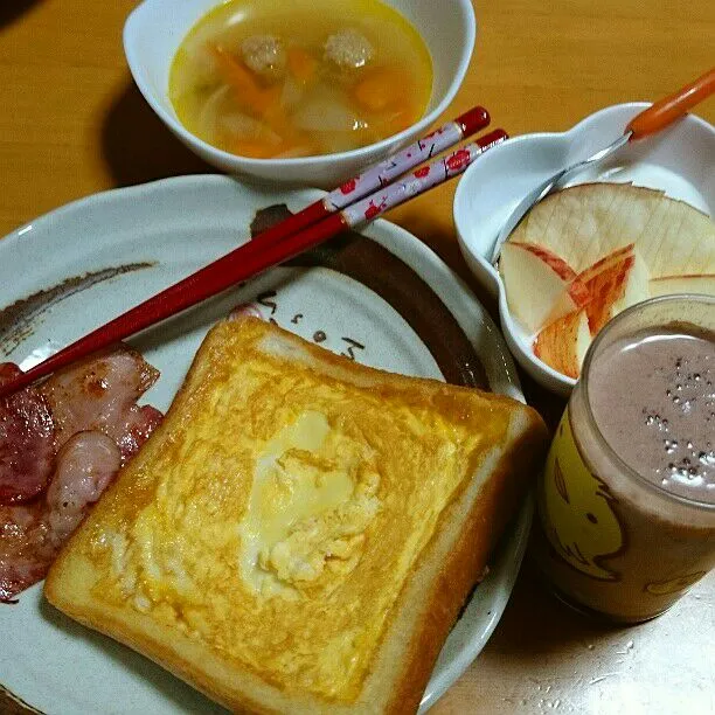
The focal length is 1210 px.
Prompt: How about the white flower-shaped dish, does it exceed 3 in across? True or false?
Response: True

